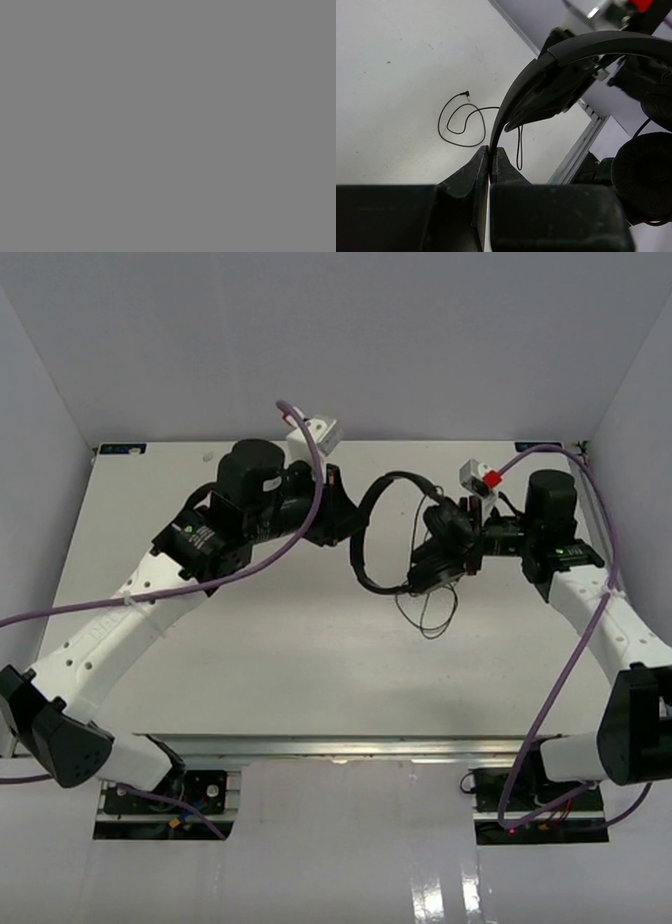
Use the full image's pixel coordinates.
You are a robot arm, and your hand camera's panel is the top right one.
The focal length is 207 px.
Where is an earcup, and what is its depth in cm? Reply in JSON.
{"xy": [643, 174], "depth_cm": 16.2}
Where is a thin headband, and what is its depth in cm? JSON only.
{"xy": [512, 94], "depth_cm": 11.1}
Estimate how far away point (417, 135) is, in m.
0.452
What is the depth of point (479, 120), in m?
0.523
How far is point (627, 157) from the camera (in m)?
0.172
